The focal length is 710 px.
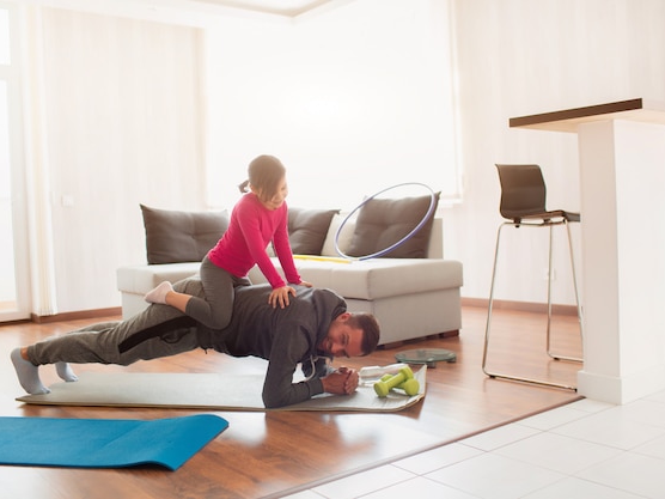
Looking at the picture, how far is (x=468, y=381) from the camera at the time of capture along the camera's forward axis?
136 inches

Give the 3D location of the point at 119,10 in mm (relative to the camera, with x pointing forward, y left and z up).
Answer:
(6306, 1906, 2135)

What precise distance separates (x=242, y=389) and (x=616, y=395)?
1.67m

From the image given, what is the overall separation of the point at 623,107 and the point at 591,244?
61 cm

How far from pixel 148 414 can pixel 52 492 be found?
0.86 meters

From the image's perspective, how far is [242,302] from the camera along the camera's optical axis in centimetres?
312

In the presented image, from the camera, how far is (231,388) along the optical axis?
11.1ft

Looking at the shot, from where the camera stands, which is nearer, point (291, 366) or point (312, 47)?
point (291, 366)

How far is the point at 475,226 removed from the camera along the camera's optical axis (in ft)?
19.6

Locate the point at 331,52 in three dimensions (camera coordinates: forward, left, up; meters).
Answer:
(6.98, 0.01, 1.95)

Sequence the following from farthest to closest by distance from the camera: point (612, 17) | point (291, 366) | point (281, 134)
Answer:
1. point (281, 134)
2. point (612, 17)
3. point (291, 366)

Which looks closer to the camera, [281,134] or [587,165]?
[587,165]

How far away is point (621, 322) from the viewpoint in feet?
9.75

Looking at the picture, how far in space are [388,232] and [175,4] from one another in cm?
303

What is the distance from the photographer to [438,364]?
12.6 ft

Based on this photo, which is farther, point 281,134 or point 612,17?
point 281,134

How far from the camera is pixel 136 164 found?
688 cm

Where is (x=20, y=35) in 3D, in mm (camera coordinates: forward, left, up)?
(6198, 2735, 1879)

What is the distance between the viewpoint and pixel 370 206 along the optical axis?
5142 millimetres

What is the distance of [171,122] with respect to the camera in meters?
7.14

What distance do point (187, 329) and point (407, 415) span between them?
1.03m

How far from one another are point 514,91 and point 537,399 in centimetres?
326

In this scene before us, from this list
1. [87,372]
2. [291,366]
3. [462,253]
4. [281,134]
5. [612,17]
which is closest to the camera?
[291,366]
